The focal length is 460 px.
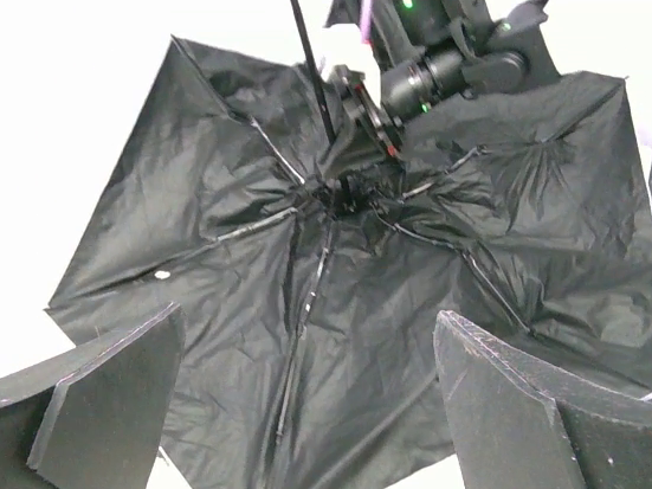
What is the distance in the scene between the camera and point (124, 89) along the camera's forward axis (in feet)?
2.252

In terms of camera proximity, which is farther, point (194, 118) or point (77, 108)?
point (194, 118)

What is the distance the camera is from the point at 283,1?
0.841m

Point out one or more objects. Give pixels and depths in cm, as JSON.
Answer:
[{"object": "canopy", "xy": [240, 237], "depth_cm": 69.2}]

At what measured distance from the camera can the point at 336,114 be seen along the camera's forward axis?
0.568 m

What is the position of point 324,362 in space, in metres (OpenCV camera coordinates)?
(-0.001, 0.149, 0.579)

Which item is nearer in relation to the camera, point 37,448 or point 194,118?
point 37,448

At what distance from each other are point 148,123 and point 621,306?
0.710 meters

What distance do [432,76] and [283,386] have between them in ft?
1.278

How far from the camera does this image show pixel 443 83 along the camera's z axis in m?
0.463

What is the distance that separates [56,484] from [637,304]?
623 mm

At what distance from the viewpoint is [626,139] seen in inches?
27.60

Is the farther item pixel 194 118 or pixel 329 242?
pixel 194 118

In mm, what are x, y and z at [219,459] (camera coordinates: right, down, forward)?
(-123, 249, 523)

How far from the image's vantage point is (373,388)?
55.2 centimetres

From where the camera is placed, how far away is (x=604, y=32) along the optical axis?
1.241 ft

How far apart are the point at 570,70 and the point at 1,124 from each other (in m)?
0.606

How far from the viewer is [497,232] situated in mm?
653
